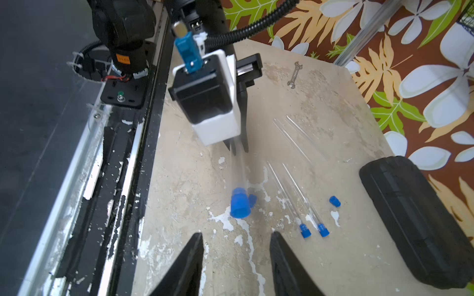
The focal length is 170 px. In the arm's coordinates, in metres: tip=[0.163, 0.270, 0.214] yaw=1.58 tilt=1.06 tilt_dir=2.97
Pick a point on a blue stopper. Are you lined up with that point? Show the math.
Blue stopper: at (239, 199)
Where the gripper would land if lowered vertically: (196, 253)
Error right in the picture ≈ 0.011 m
Error up in the picture ≈ 0.031 m
Picture right, in the arm's axes = (cos(yaw), sin(yaw)) = (cos(1.58), sin(1.58)) = (-0.009, 1.000)
Picture up, in the arm's axes = (-sin(yaw), cos(yaw)) = (-1.000, -0.009)
Move = error right × picture right + error up × picture up = 0.011 × (-0.009, 1.000) + 0.031 × (-1.000, -0.009) = (-0.031, 0.011) m
New position = tip + move = (0.163, 0.270) + (-0.031, 0.011) = (0.132, 0.281) m
Length of the move = √((-0.031)² + 0.011²) = 0.033 m
Lined up (within 0.02 m)? 0.033 ≥ 0.02, so no
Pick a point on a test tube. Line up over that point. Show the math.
Test tube: at (313, 214)
Where the gripper would land if lowered vertically: (196, 253)
Error right in the picture ≈ 0.233 m
Error up in the picture ≈ 0.071 m
Picture right, in the arm's axes = (cos(yaw), sin(yaw)) = (cos(1.58), sin(1.58)) = (-0.009, 1.000)
Picture up, in the arm's axes = (-sin(yaw), cos(yaw)) = (-1.000, -0.009)
Move = error right × picture right + error up × picture up = 0.233 × (-0.009, 1.000) + 0.071 × (-1.000, -0.009) = (-0.073, 0.232) m
New position = tip + move = (0.163, 0.270) + (-0.073, 0.232) = (0.090, 0.502) m
Length of the move = √((-0.073)² + 0.232²) = 0.243 m
Lined up already (within 0.02 m)? 0.243 ≥ 0.02, so no
